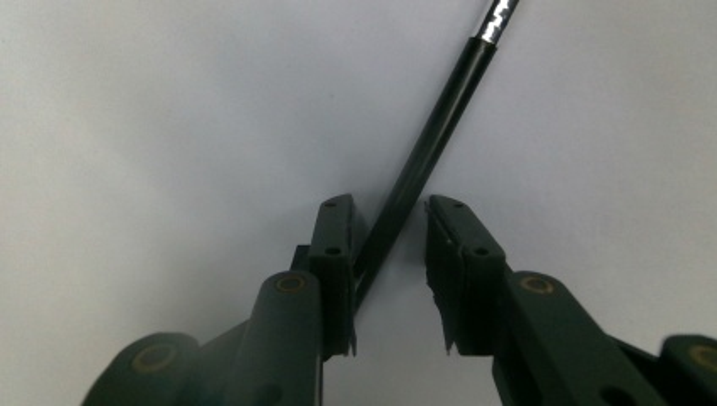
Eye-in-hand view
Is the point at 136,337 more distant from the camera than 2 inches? Yes.
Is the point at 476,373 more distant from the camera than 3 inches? Yes.
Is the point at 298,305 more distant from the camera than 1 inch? Yes.
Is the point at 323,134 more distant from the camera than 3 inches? Yes.
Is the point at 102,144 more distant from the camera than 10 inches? No.
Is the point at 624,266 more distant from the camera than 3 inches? Yes.
